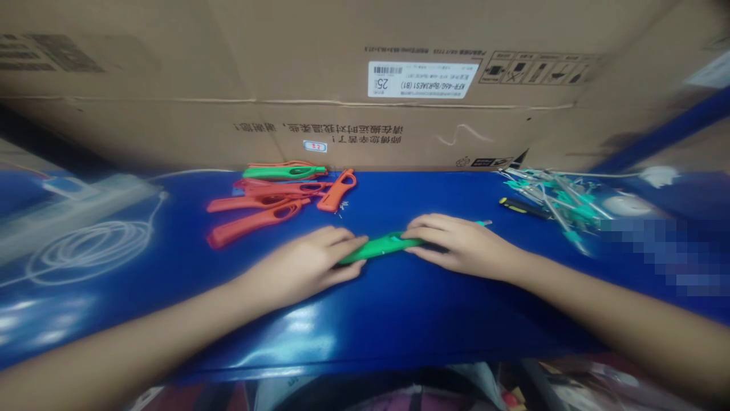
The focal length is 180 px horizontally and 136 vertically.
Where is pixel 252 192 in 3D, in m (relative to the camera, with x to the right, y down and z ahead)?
(-0.196, -0.028, 0.303)

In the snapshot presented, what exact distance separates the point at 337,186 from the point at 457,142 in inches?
10.27

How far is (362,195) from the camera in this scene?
14.04 inches

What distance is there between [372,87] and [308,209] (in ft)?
0.856

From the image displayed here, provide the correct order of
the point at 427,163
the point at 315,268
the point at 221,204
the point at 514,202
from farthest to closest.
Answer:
1. the point at 427,163
2. the point at 514,202
3. the point at 221,204
4. the point at 315,268

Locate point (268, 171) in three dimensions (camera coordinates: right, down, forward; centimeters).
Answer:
(-19.6, -8.6, 35.0)

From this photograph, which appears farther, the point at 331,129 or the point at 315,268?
the point at 331,129

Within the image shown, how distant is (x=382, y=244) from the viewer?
0.828 ft

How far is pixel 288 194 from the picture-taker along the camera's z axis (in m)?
0.332

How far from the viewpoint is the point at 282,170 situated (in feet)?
1.161

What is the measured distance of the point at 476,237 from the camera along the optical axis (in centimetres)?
20.6

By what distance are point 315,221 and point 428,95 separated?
0.310 meters

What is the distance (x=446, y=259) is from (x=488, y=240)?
0.057m

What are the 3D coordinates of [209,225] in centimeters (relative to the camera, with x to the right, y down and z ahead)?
(-26.2, 4.2, 29.7)

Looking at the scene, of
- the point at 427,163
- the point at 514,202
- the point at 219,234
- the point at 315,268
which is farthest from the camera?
the point at 427,163

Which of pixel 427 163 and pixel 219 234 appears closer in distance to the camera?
pixel 219 234

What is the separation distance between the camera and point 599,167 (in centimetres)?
46.4

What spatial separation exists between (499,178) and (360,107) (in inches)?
14.24

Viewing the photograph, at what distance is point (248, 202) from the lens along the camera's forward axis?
0.312m

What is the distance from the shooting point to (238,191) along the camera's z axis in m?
0.331

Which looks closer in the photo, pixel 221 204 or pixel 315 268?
pixel 315 268

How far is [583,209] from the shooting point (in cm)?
32.6

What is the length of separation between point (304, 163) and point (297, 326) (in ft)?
1.141
